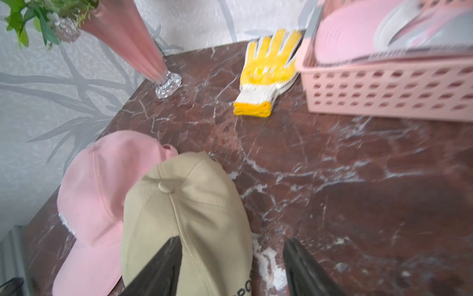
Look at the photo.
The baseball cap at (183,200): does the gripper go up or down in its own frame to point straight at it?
Down
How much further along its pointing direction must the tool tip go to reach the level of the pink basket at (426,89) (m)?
0.117 m
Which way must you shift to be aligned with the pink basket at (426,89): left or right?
Right
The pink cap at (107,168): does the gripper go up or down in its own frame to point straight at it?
Down
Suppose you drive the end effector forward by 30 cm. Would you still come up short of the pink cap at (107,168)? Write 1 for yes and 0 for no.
0
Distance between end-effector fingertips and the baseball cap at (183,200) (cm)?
8.9 cm
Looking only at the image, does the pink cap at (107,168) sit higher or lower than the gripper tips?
Higher
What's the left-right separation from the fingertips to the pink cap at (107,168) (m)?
0.187 m to the left
